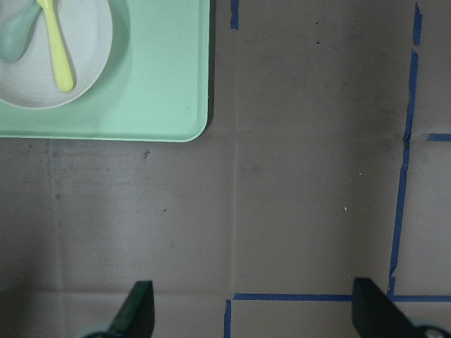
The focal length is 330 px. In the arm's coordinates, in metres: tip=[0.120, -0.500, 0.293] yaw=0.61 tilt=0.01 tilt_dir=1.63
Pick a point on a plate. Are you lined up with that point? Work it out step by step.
Plate: at (29, 87)
Where the gripper would land: (236, 192)
Offset right in the picture ~ -0.268 m
Offset up in the picture ~ 0.146 m
Picture right, in the arm's axes = (cos(yaw), sin(yaw)) = (cos(0.61), sin(0.61)) = (0.820, 0.573)
Picture up, in the arm's axes = (-sin(yaw), cos(yaw)) = (-0.573, 0.820)
Move = offset right * picture right + offset up * picture up = -0.268 * (0.820, 0.573) + 0.146 * (-0.573, 0.820) = (-0.303, -0.034) m
Target = tip + move = (0.120, -0.500) + (-0.303, -0.034) = (-0.183, -0.534) m
Length of the move = sqrt((-0.303)**2 + (-0.034)**2) = 0.305 m
Lined up (within 0.02 m)? 0.305 >= 0.02, so no
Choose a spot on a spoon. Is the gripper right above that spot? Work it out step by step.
Spoon: at (16, 29)
Where the gripper would land: (236, 192)
Offset right in the picture ~ -0.274 m
Offset up in the picture ~ 0.216 m
Picture right, in the arm's axes = (cos(yaw), sin(yaw)) = (cos(0.61), sin(0.61)) = (0.820, 0.573)
Picture up, in the arm's axes = (-sin(yaw), cos(yaw)) = (-0.573, 0.820)
Move = offset right * picture right + offset up * picture up = -0.274 * (0.820, 0.573) + 0.216 * (-0.573, 0.820) = (-0.348, 0.020) m
Target = tip + move = (0.120, -0.500) + (-0.348, 0.020) = (-0.228, -0.480) m
Length of the move = sqrt((-0.348)**2 + 0.020**2) = 0.349 m
Lined up (within 0.02 m)? 0.349 >= 0.02, so no
